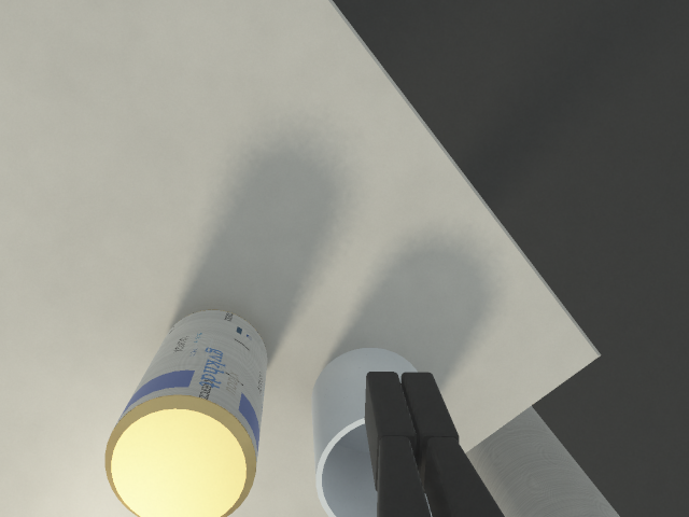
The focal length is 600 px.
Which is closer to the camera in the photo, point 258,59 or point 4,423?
point 258,59

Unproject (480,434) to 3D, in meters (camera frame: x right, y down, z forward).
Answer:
(0.089, 0.116, 0.403)

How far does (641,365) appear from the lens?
4.352 ft

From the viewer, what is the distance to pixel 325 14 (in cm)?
33.2

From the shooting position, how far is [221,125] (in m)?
0.342

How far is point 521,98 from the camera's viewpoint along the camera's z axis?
117.0cm

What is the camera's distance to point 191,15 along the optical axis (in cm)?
32.6

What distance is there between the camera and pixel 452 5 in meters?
1.119

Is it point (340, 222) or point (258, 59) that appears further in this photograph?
point (340, 222)

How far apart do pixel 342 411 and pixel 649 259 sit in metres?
1.142

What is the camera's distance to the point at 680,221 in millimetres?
1255

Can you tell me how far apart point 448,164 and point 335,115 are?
72 millimetres

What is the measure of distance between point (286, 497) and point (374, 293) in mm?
152

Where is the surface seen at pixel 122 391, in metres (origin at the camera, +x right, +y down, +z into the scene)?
(-0.141, 0.084, 0.376)

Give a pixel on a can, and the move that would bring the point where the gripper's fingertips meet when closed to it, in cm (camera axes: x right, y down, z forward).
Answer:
[193, 421], offset (-7.8, 3.3, 9.7)

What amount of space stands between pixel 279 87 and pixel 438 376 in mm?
204

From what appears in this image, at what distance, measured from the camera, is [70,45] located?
0.325 m

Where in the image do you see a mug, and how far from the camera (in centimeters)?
(338,418), 31.3 centimeters
